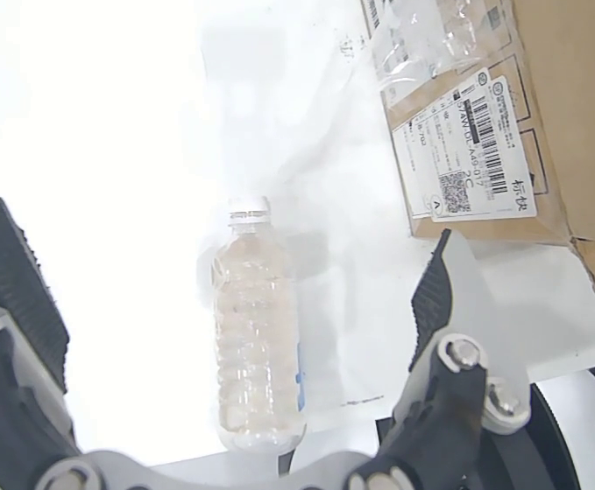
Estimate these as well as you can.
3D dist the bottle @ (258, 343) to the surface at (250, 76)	21.6 centimetres
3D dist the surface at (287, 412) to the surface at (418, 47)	26.9 centimetres
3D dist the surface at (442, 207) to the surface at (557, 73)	13.5 centimetres
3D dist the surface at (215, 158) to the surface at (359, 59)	15.2 centimetres
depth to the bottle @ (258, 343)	31.7 centimetres
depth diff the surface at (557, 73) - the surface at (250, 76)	-14.9 centimetres
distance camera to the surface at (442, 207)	31.6 centimetres
